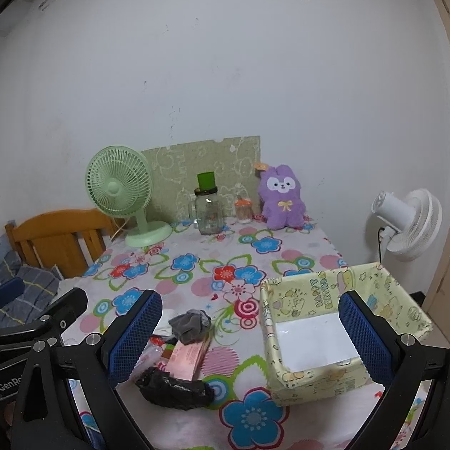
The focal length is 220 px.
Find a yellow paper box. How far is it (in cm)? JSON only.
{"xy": [311, 294], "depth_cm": 31.3}
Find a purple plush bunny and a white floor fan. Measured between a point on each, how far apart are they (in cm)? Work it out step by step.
Purple plush bunny: pixel (280, 188), depth ≈ 68.2 cm
White floor fan: pixel (413, 218), depth ≈ 63.3 cm
Gap across the image ≈ 50.0 cm
Depth gap = 68.2 − 63.3 = 4.9 cm
Straight-line distance = √(gap across the image² + depth gap²) = √(50.0² + 4.9²) = 50.2 cm
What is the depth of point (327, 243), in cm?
58.0
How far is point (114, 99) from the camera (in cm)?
59.8
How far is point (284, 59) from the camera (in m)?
0.590
